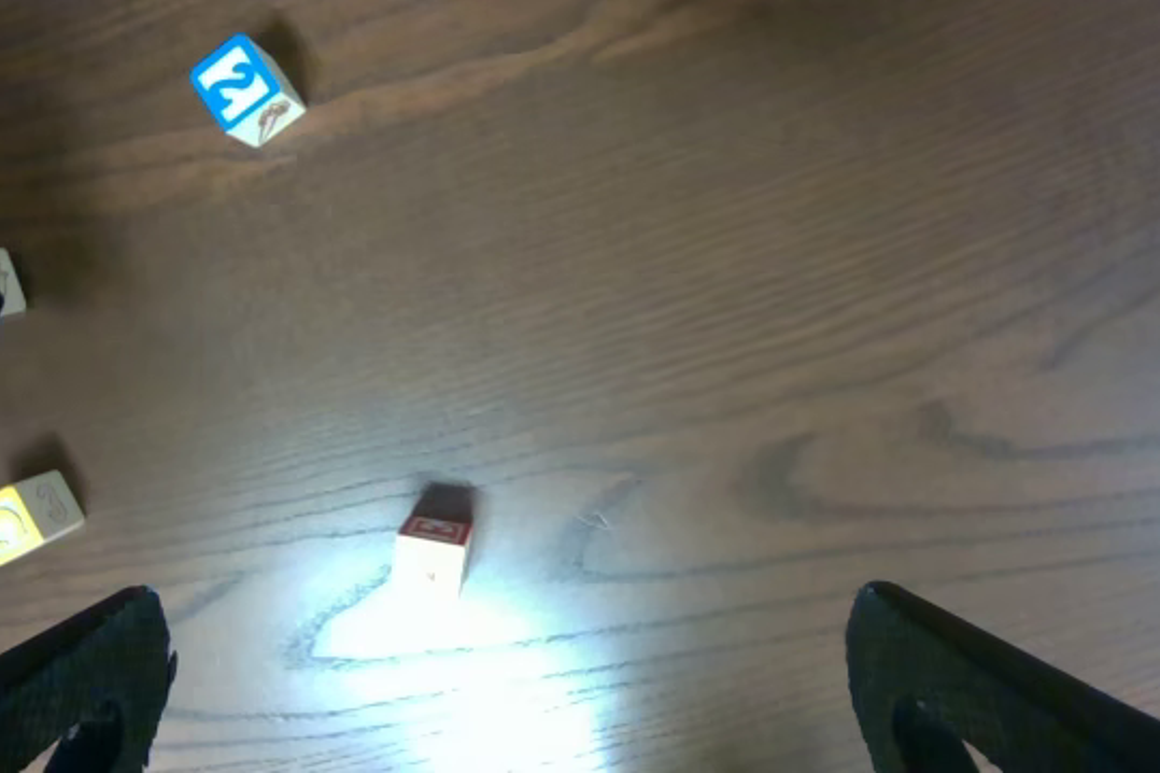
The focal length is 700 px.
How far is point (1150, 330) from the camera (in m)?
0.290
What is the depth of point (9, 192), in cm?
32.7
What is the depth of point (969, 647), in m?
0.073
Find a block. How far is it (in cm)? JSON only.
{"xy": [242, 85], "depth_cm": 28.1}
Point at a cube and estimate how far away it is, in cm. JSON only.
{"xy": [433, 539], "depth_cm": 30.0}
